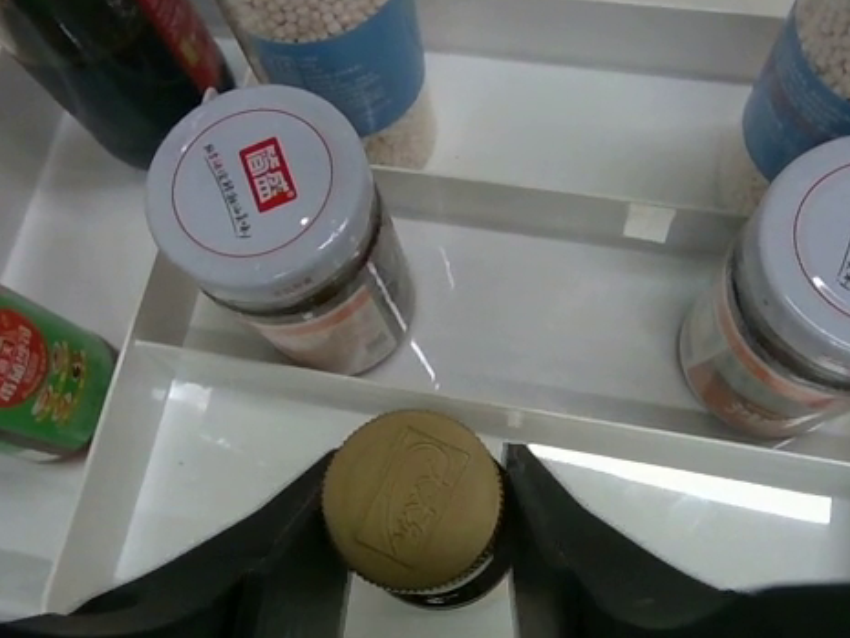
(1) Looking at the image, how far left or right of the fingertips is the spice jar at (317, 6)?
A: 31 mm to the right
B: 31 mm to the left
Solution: B: 31 mm to the left
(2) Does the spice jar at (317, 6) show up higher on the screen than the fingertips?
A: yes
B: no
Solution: A: yes
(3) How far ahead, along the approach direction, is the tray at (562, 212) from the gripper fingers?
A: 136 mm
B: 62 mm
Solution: A: 136 mm
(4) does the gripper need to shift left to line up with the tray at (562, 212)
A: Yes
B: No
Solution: B: No
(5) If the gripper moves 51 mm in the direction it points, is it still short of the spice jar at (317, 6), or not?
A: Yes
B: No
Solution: A: Yes
